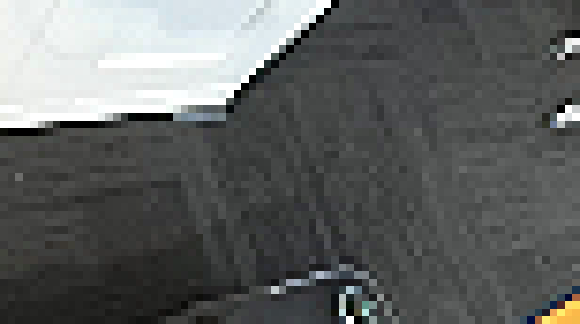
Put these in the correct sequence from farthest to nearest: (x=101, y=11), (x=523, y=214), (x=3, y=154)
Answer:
(x=523, y=214)
(x=3, y=154)
(x=101, y=11)

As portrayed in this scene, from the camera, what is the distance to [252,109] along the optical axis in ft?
4.188

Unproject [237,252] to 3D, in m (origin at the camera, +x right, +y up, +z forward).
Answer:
(-0.083, -0.147, 1.135)

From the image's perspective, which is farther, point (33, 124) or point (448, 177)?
point (448, 177)

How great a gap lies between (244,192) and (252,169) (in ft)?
0.166

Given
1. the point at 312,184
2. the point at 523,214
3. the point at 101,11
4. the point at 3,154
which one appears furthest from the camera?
the point at 523,214

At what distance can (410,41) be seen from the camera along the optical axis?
1.628 m

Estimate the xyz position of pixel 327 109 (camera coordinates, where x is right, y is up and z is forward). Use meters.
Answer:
(0.079, 0.108, 1.381)

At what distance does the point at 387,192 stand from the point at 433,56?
0.458m

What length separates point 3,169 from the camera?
0.984m

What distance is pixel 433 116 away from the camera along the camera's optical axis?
5.114 feet

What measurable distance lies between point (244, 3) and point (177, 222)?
37.7 cm

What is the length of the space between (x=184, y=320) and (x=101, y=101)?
39.8 cm

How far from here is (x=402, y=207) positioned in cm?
138.2

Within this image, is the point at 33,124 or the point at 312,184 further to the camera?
the point at 312,184

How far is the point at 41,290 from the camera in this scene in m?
0.947

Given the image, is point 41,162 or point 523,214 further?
point 523,214

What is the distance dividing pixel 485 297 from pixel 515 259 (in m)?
0.155

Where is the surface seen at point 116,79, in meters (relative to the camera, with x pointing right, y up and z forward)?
(-0.245, 0.120, 0.997)

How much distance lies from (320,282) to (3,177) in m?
0.462

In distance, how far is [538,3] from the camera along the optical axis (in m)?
2.097

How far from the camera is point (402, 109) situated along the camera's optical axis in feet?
4.957

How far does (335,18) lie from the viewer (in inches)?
59.46
